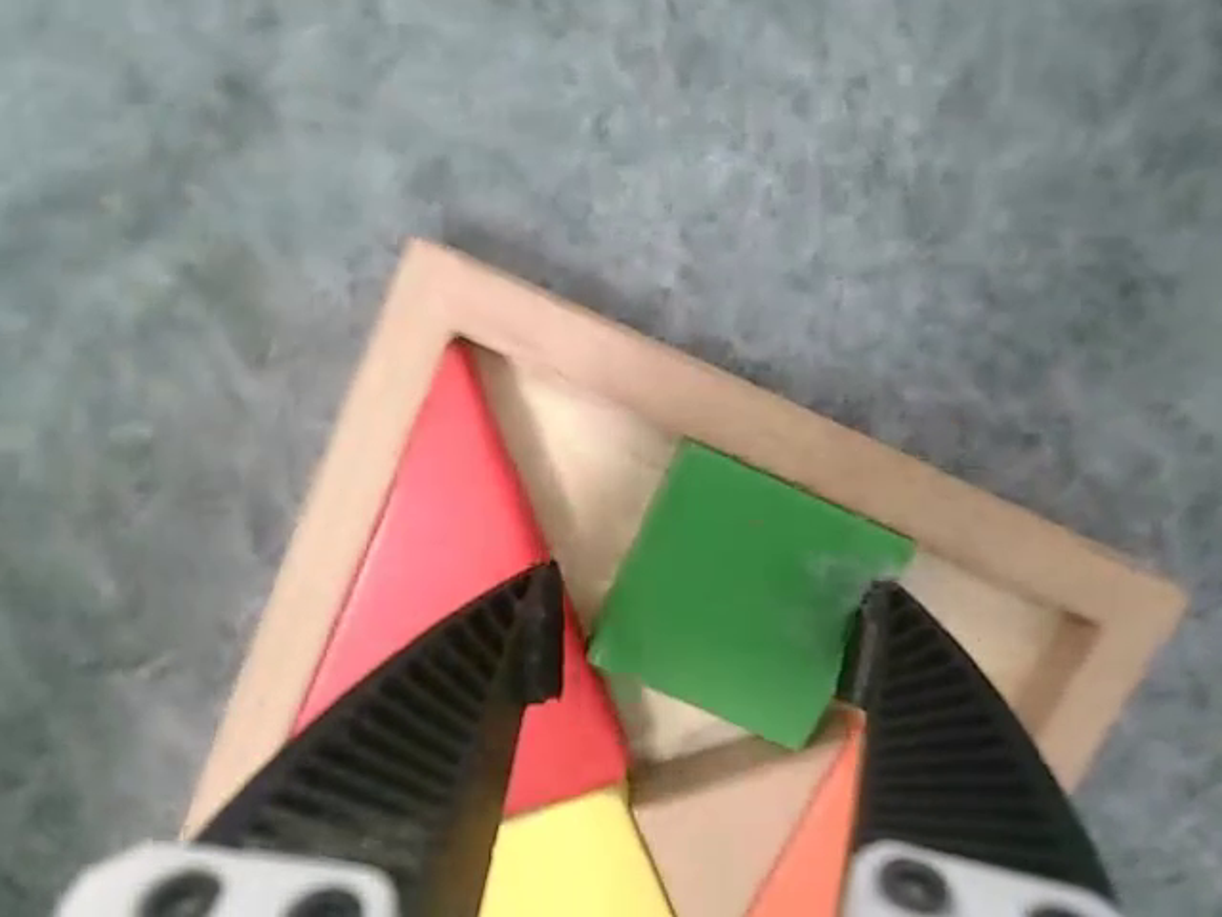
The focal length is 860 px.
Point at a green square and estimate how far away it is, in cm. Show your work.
Position in the image: (741, 585)
Edge pixels: (698, 708), (798, 489)
Apparent span = √((798 - 698)² + (708 - 489)²) = 241 px
True span ≈ 3.6 cm
Distance from the camera = focal length × true span / apparent span = 860 × 3.6 / 241 = 12.8 cm
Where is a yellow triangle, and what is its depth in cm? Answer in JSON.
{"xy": [573, 864], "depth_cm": 13.6}
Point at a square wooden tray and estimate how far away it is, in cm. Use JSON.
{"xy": [592, 356], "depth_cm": 12.2}
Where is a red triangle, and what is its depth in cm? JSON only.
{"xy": [449, 545], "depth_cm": 12.7}
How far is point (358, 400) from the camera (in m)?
0.124
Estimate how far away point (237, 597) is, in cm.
13.9
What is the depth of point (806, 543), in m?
0.124
